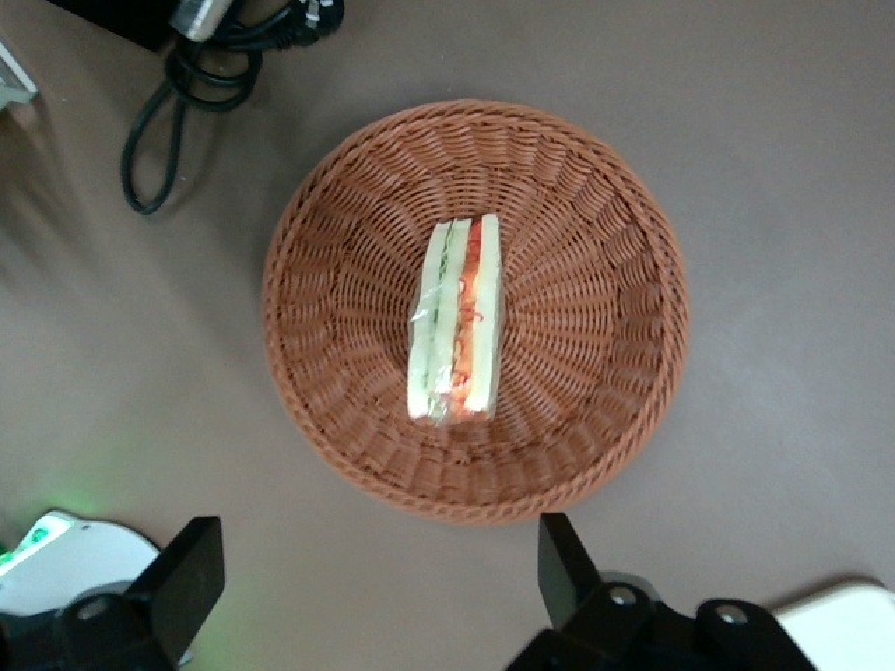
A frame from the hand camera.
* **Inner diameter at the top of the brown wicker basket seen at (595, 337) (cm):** 27
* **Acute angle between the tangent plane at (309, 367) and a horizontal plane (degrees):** 58
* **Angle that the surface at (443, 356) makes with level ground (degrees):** 45
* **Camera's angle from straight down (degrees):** 14
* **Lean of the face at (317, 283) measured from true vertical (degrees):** 32
